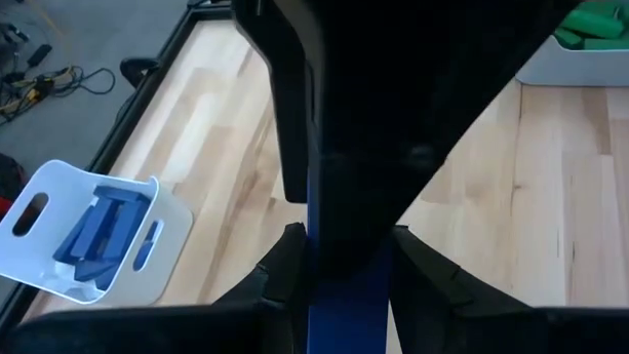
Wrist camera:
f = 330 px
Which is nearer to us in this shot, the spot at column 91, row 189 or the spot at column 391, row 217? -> The spot at column 391, row 217.
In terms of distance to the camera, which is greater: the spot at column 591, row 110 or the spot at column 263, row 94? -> The spot at column 263, row 94.
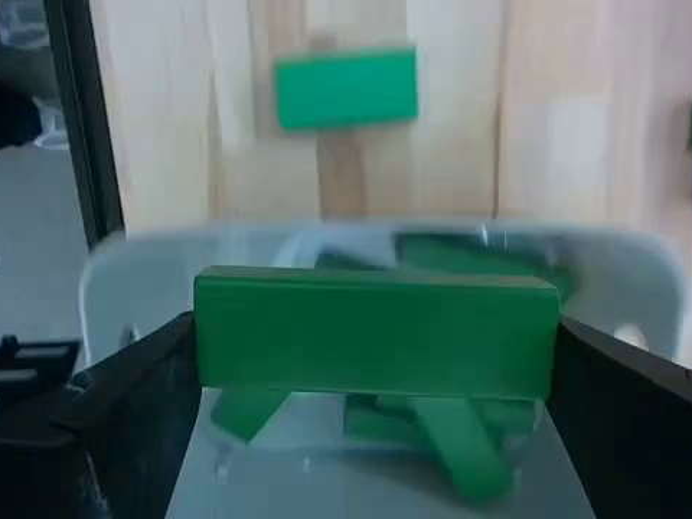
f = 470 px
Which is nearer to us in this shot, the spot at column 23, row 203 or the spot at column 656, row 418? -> The spot at column 656, row 418.
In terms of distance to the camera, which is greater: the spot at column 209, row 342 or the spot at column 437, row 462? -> The spot at column 437, row 462.
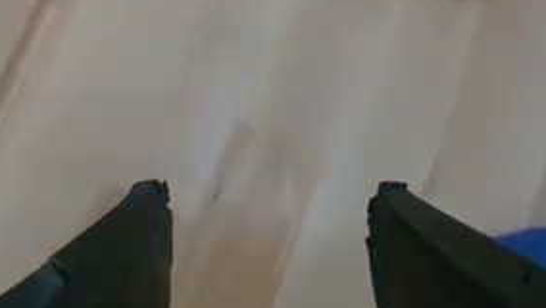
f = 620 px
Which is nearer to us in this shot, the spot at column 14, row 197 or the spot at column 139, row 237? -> The spot at column 139, row 237.
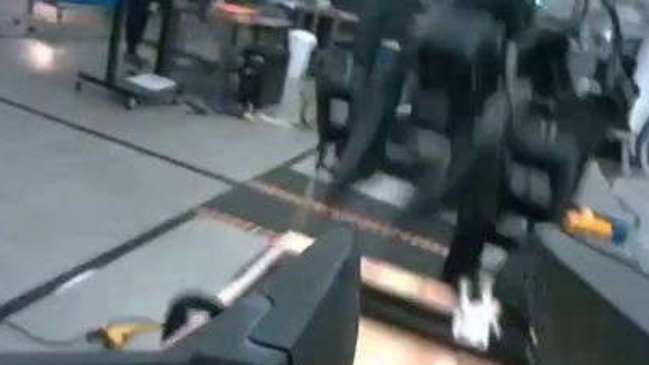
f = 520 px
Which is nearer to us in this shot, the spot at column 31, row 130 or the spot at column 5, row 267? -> The spot at column 5, row 267.
